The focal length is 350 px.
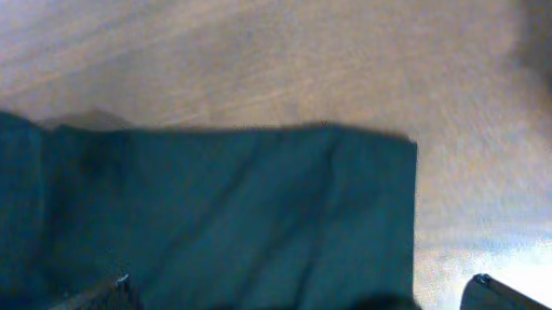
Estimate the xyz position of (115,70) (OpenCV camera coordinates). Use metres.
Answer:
(-0.175, -0.092, 0.396)

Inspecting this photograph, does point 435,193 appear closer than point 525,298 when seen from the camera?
No

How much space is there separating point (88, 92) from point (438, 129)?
1.205ft

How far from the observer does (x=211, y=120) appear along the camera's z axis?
355 millimetres

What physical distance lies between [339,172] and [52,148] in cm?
31.4

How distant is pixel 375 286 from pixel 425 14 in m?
0.243

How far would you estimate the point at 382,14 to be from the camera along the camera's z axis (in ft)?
1.041

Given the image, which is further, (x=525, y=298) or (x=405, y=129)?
(x=405, y=129)

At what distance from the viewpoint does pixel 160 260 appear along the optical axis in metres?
0.345

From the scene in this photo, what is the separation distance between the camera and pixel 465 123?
286 mm

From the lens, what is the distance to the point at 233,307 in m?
0.319

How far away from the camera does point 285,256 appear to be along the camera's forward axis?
31.4 centimetres

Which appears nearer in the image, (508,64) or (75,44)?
(508,64)

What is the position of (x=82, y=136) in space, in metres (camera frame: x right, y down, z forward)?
(-0.208, -0.020, 0.391)

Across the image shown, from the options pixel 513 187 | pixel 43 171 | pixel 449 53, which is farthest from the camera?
pixel 43 171

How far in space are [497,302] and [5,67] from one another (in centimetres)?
54.3

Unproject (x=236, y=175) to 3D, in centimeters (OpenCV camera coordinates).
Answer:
(-3.7, 1.9, 33.3)

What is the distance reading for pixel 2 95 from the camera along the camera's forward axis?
0.441m

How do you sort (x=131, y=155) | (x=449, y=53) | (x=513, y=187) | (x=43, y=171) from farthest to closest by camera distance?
(x=43, y=171) > (x=131, y=155) > (x=449, y=53) > (x=513, y=187)

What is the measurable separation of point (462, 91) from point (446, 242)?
0.422ft

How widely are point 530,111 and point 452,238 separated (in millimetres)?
122

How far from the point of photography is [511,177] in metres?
0.270

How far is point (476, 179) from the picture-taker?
278 millimetres
